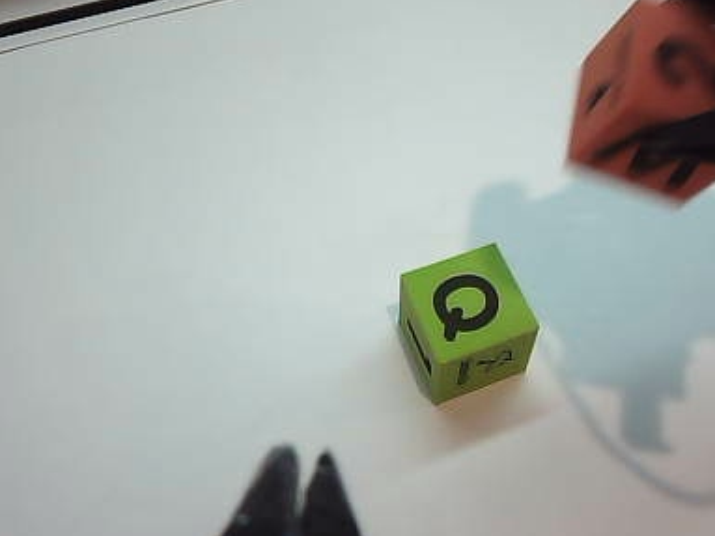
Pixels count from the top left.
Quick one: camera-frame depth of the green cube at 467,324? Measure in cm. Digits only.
40.2

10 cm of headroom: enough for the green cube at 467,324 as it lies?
yes

